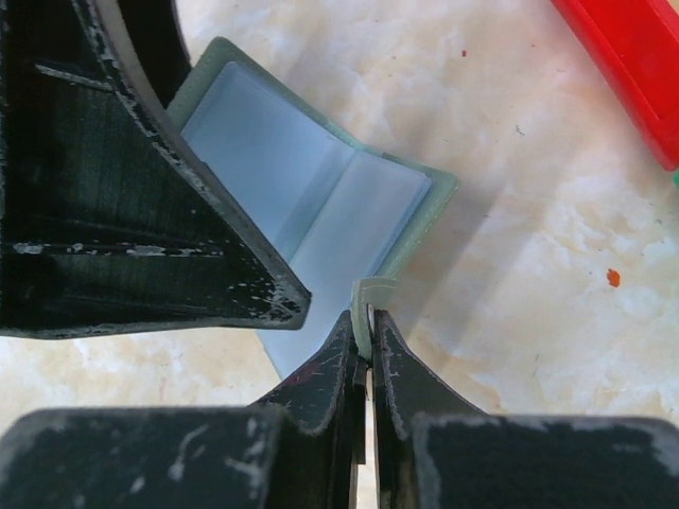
For this image, is the surface at column 604, row 334 less than 9 centimeters away from the camera? Answer: No.
What depth does the camera see the surface at column 131, row 308 at? (in cm) Number only. Answer: 12.9
Quick sanity check: the surface at column 29, row 354 more than 39 centimeters out from the camera? Answer: No.
Need to know the nearer one: the surface at column 321, row 146 or the surface at column 1, row 48. Answer: surface at column 1, row 48
